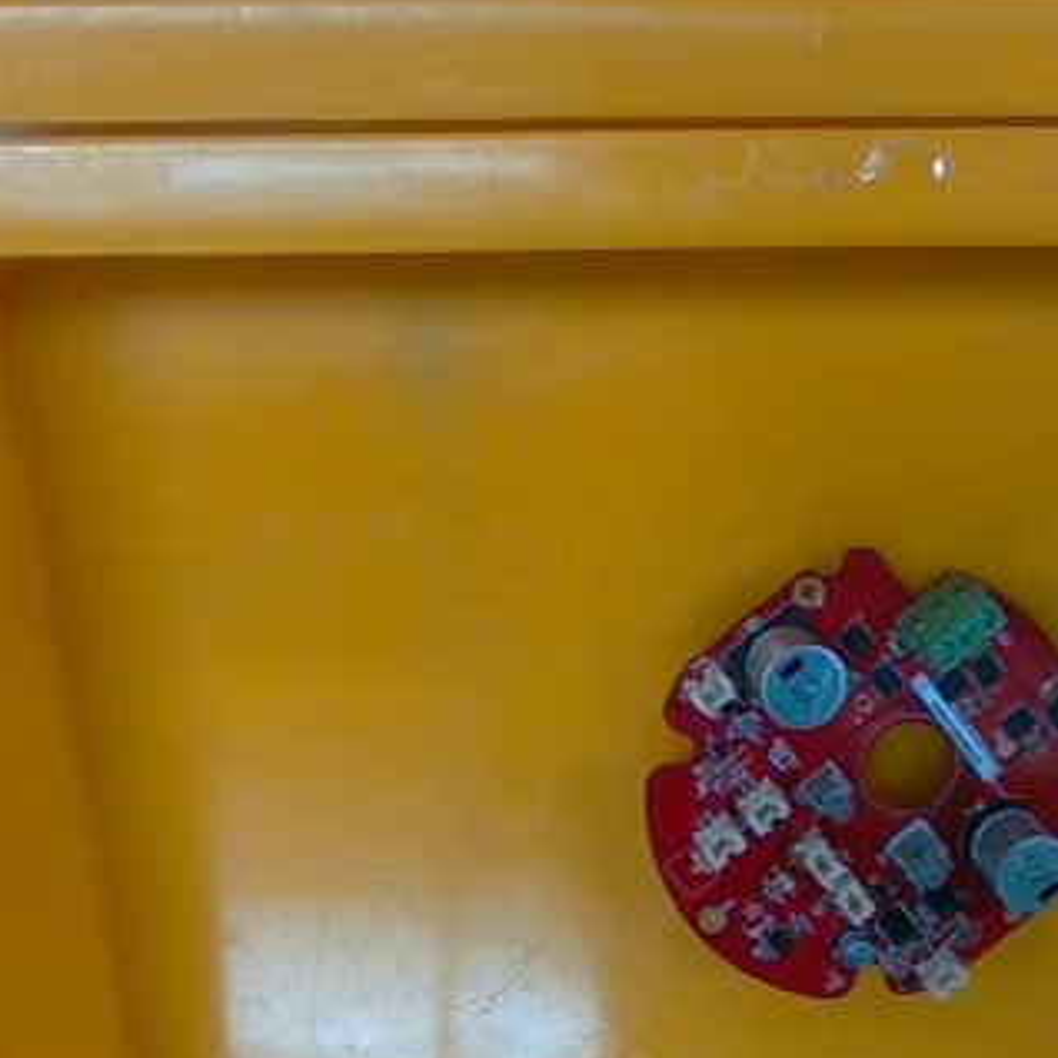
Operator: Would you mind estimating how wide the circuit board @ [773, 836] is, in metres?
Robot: 0.090 m
